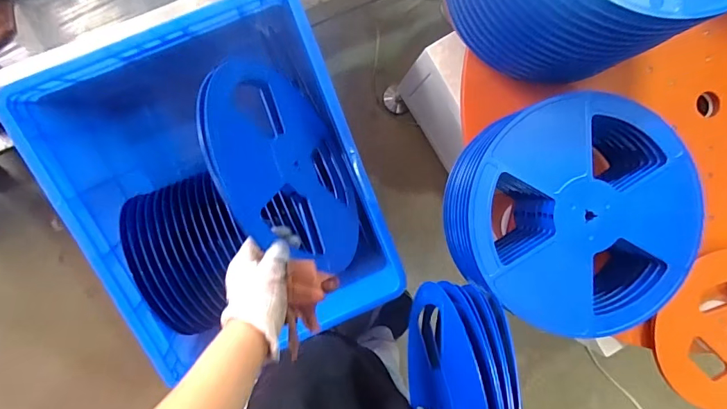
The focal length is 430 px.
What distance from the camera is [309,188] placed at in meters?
0.615

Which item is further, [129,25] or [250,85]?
[129,25]

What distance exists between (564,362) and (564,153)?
951 millimetres

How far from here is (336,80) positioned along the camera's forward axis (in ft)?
3.859

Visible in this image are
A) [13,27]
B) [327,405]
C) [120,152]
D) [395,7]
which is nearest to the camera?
[327,405]

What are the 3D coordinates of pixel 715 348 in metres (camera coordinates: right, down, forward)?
(0.595, 0.243, 0.723)

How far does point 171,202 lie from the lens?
2.717 feet

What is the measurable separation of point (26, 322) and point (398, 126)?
1130 mm

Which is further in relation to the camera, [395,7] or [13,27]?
[395,7]

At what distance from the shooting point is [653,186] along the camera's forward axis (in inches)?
22.63

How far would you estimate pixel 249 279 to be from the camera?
456 millimetres

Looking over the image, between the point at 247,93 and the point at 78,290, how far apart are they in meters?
0.926

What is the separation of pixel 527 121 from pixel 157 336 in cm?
72.9

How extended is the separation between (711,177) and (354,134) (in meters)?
0.797

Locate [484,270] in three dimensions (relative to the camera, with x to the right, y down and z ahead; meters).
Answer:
(0.158, 0.086, 0.559)

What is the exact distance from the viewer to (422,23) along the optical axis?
3.809 ft

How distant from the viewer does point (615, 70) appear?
2.474 feet

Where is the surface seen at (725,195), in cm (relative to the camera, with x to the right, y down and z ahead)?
(64.8, -1.6, 76.5)

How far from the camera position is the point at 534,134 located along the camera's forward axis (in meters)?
0.562

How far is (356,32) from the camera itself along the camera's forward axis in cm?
117.1

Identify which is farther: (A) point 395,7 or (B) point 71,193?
(A) point 395,7

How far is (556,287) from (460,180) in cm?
19.2

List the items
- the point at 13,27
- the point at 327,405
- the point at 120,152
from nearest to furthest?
the point at 327,405 → the point at 13,27 → the point at 120,152
